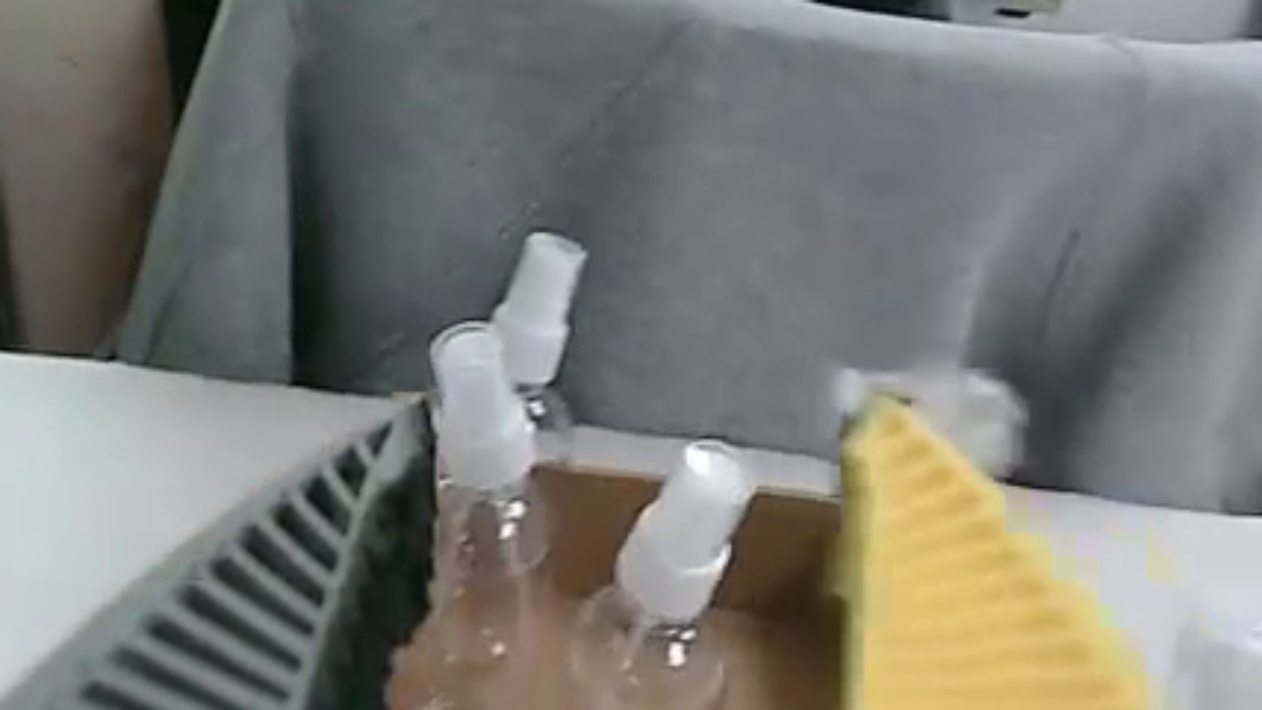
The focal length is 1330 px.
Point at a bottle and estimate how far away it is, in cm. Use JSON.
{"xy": [647, 664], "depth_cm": 32.0}
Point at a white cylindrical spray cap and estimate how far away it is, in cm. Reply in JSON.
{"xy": [485, 434], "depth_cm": 34.2}
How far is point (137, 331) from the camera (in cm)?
62.0
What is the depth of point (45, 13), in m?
1.249
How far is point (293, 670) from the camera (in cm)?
9.0
